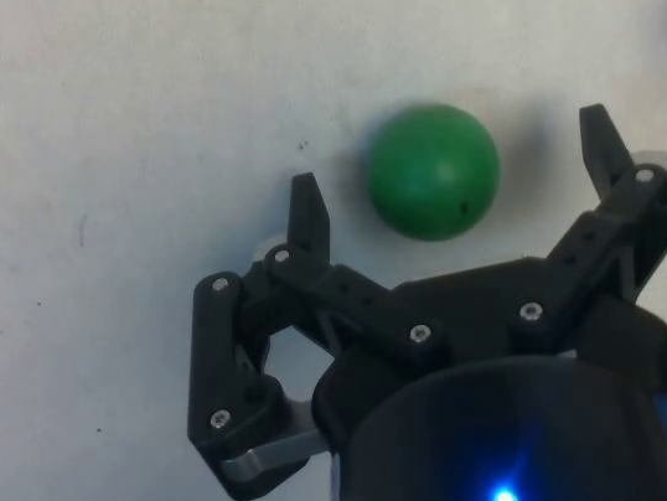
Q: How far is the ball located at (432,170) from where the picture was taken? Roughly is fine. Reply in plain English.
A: That's 22 cm.
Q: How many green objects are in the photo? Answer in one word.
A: One
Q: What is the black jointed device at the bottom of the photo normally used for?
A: It is used for gripping and picking up objects.
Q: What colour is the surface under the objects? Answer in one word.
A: White
